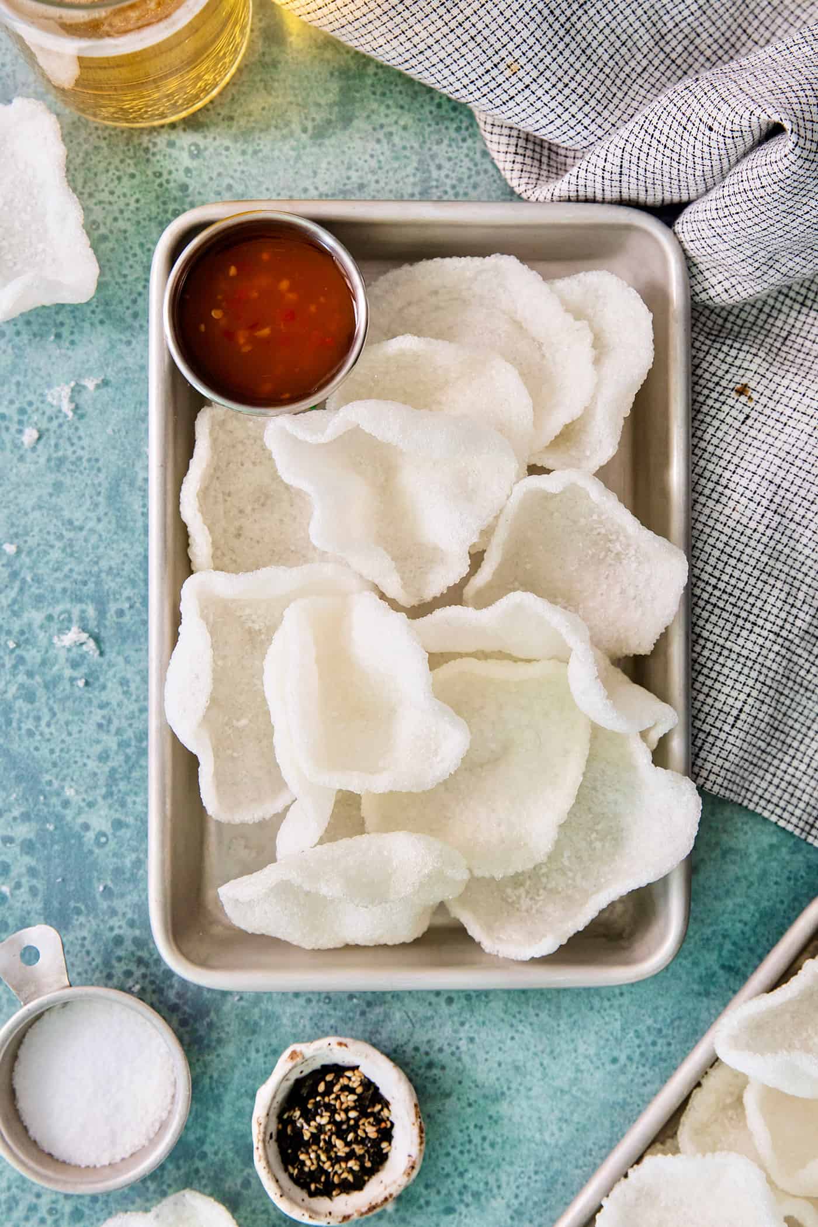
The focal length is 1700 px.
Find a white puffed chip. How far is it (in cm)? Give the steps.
Pixel: (236, 681)
Opposite edges: (216, 816), (255, 571)
Span in the image = √((255 − 216)² + (816 − 571)²) = 248 px
True span ≈ 7.3 cm
Depth = focal length × true span ÷ span in the image = 1700 × 7.3 ÷ 248 = 50.0 cm
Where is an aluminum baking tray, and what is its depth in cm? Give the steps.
Pixel: (633, 482)
Opposite edges: (326, 985), (529, 206)
Span in the image = √((529 − 326)² + (985 − 206)²) = 805 px
True span ≈ 24.8 cm
Depth = focal length × true span ÷ span in the image = 1700 × 24.8 ÷ 805 = 52.4 cm
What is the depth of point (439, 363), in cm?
50.8
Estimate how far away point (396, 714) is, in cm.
49.1
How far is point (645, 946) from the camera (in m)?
0.53
